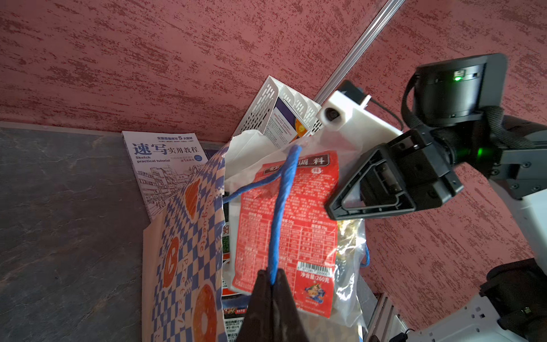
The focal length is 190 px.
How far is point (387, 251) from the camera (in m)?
0.72
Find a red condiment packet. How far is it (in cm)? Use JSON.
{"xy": [296, 221], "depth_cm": 18.7}
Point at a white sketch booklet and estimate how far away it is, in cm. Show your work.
Pixel: (165, 165)
Edge pixels: (135, 175), (204, 152)
Span in pixels = √((204 − 135)² + (175 − 152)²) = 73 px
Real span ≈ 19.5 cm
Depth = focal length × real span ÷ span in pixels = 190 × 19.5 ÷ 73 = 50.8 cm
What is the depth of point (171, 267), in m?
0.23
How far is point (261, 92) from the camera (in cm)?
65.5
